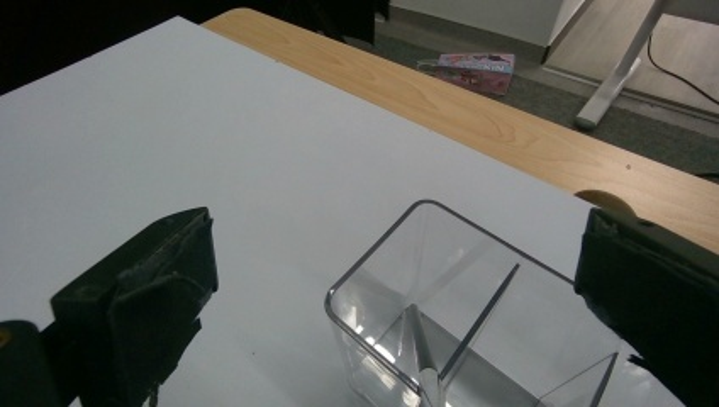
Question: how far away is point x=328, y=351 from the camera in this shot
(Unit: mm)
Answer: 212 millimeters.

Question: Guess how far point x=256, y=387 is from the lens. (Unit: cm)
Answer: 20.2 centimeters.

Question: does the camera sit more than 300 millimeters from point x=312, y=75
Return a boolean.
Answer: True

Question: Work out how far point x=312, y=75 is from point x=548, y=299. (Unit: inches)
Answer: 14.4 inches.

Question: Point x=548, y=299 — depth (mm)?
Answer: 137 millimeters.

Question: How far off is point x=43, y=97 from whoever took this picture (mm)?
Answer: 385 millimeters.

